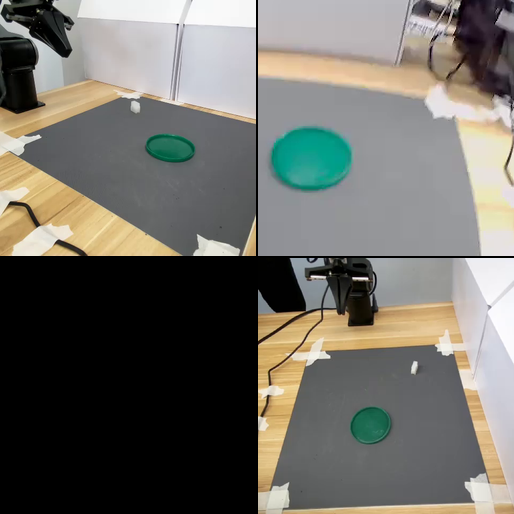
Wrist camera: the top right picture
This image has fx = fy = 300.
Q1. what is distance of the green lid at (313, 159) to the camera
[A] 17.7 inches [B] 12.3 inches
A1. B

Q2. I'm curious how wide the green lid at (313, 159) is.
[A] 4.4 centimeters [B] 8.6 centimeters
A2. B

